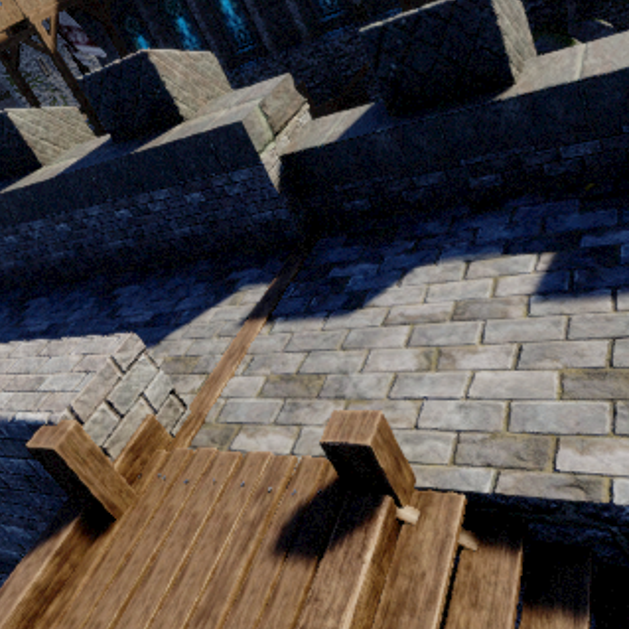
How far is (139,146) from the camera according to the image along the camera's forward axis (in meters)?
7.69

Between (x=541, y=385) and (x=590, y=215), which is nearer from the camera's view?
(x=541, y=385)

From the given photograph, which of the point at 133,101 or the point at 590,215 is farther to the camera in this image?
the point at 133,101

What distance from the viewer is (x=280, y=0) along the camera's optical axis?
27.6 meters

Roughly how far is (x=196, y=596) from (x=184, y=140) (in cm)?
489

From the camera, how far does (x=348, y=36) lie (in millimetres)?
27049

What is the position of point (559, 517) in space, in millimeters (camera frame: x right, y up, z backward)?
(1403, -1138, -3850)

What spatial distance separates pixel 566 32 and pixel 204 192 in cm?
1954

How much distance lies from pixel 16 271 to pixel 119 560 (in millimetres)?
7267

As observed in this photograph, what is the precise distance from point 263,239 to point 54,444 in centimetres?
392

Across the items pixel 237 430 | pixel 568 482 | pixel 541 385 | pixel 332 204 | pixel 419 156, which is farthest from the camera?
pixel 332 204

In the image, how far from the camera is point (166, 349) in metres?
6.96

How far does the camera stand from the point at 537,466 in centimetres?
399

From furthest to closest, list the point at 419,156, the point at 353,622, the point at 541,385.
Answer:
the point at 419,156, the point at 541,385, the point at 353,622

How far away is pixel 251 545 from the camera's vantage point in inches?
165

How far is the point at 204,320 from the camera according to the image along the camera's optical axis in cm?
712

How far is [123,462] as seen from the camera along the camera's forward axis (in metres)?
5.08

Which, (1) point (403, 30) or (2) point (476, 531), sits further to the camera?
(1) point (403, 30)

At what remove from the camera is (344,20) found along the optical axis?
27.2 m

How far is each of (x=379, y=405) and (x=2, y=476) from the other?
11.4ft

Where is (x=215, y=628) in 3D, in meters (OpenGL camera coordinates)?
(-0.57, -1.76, -3.85)

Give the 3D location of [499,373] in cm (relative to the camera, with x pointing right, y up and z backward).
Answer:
(133, -39, -466)

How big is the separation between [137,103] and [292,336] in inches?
157
